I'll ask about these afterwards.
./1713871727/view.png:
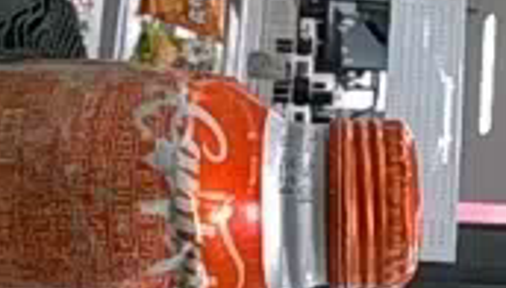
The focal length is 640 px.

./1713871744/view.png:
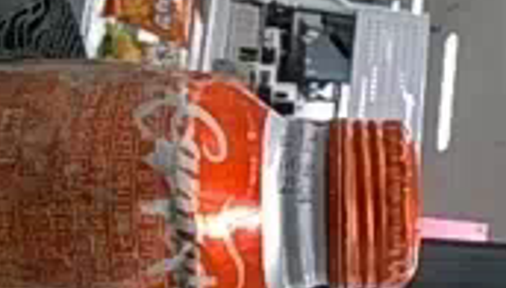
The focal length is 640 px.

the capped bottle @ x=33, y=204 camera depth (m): 0.12
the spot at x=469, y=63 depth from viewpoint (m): 6.15
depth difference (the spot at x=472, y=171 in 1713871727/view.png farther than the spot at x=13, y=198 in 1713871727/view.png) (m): 6.23
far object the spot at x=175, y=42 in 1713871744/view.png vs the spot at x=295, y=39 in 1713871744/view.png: spot at x=295, y=39 in 1713871744/view.png
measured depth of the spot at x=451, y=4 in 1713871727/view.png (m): 1.66
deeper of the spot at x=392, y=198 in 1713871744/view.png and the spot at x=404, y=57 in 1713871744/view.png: spot at x=404, y=57 in 1713871744/view.png
